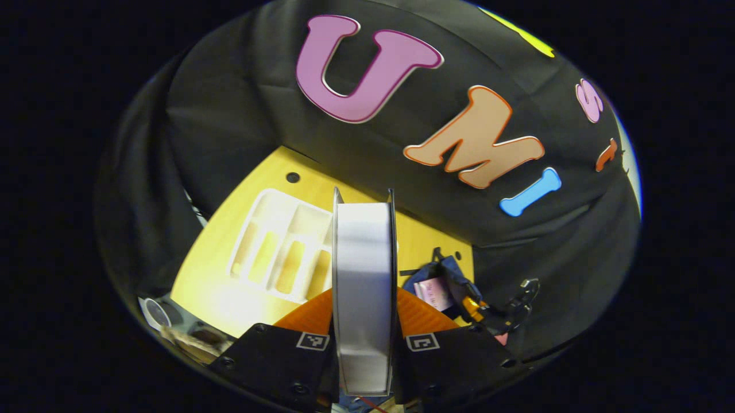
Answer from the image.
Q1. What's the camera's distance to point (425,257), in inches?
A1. approx. 29.6 in

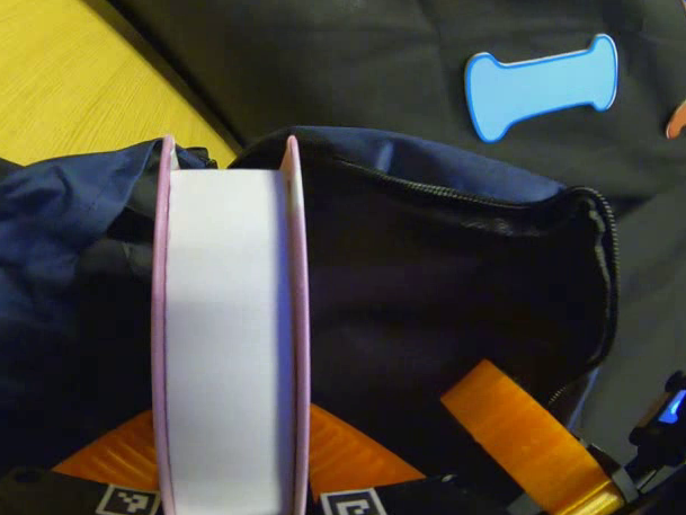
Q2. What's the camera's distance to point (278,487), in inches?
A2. approx. 3.0 in

